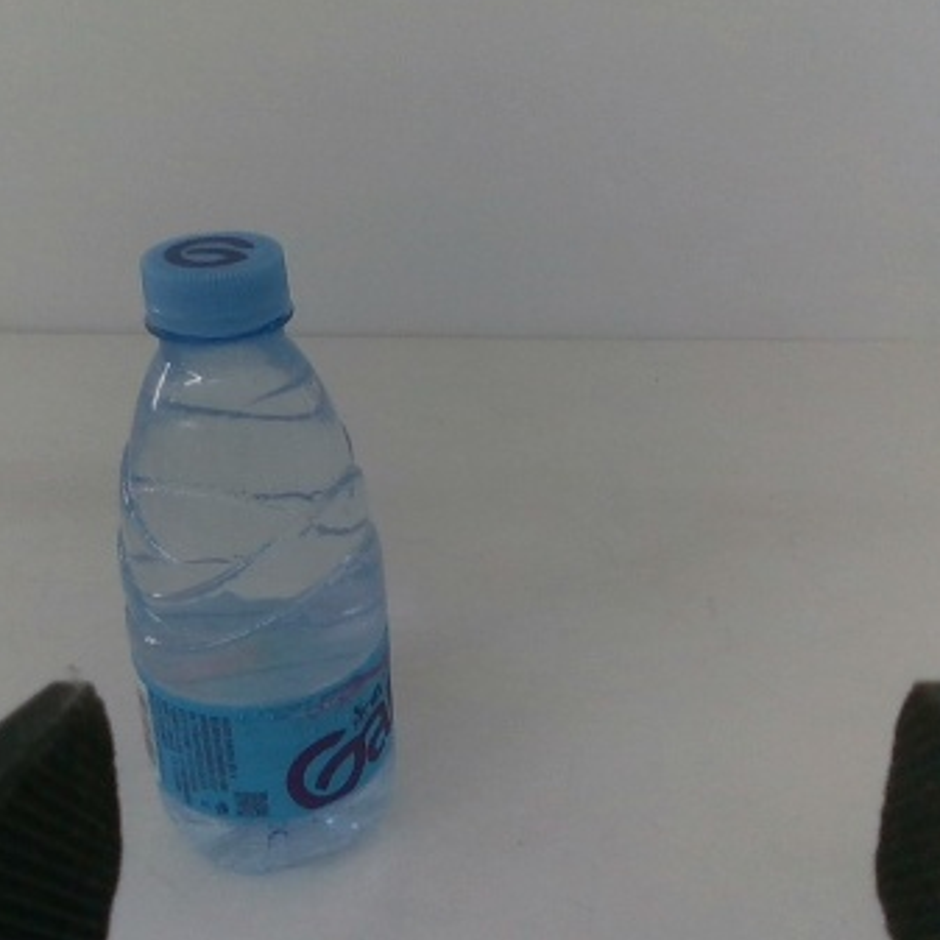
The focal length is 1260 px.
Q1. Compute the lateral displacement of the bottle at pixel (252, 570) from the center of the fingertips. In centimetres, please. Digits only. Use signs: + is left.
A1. 4.7

